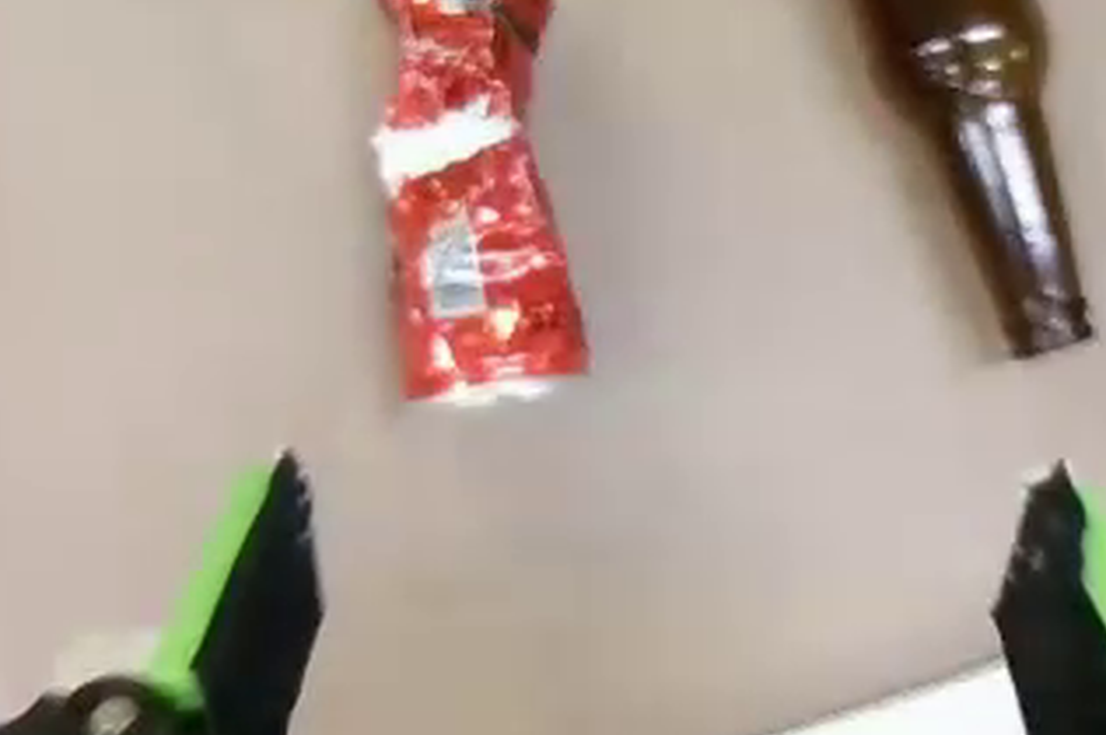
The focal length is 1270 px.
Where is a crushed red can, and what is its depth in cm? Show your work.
Position in the image: (484, 292)
Edge pixels: (381, 171), (534, 155)
Apparent size = sqrt((534 - 381)^2 + (171 - 155)^2) = 154 px
Actual size: about 4.2 cm
Depth = focal length * actual size / apparent size = 1270 * 4.2 / 154 = 34.6 cm
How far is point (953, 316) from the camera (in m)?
0.371
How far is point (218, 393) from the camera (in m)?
0.365
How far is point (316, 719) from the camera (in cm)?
34.4
